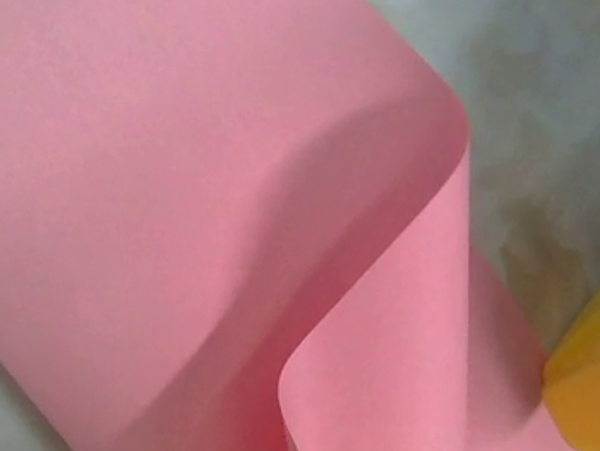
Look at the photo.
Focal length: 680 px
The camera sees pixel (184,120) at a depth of 5 inches.
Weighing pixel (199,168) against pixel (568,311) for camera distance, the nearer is pixel (199,168).
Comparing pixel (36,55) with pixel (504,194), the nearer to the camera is pixel (36,55).
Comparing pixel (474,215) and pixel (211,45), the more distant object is pixel (474,215).
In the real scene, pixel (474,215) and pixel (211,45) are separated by 3 inches, point to point.
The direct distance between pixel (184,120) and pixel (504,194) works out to 3 inches.
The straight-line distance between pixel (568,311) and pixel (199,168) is 4 inches.
